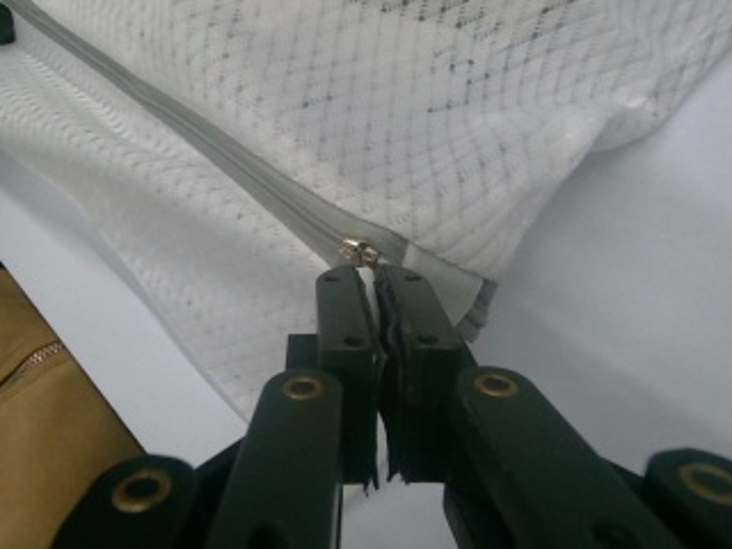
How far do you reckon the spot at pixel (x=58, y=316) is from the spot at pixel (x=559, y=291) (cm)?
Roughly 20.5cm
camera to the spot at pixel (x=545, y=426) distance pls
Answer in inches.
Roughly 2.5in
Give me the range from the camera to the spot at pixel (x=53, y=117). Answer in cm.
Roughly 20.9cm
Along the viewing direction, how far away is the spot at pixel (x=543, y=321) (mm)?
Roughly 158mm
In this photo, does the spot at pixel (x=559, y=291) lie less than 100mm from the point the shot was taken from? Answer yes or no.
No
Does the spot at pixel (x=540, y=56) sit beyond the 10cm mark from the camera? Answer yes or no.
Yes
